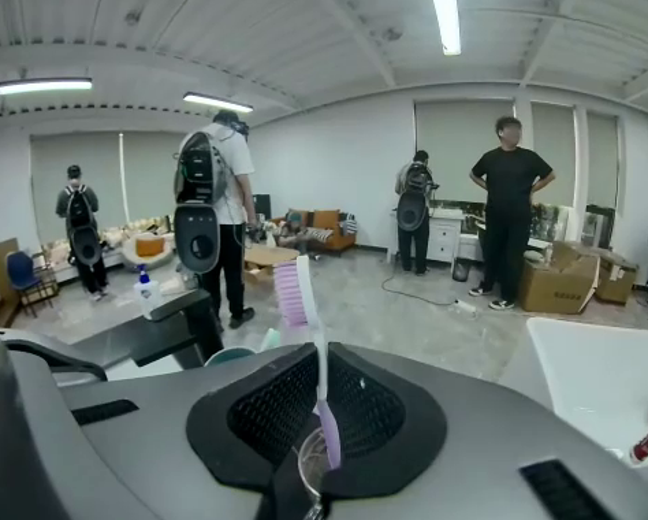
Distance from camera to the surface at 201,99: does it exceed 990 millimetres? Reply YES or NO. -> YES
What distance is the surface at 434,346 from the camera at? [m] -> 1.374 metres
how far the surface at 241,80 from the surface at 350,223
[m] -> 2.847 metres
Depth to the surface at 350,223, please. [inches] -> 133.4 inches
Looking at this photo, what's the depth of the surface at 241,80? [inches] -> 89.4 inches
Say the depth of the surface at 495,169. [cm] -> 144.2 centimetres
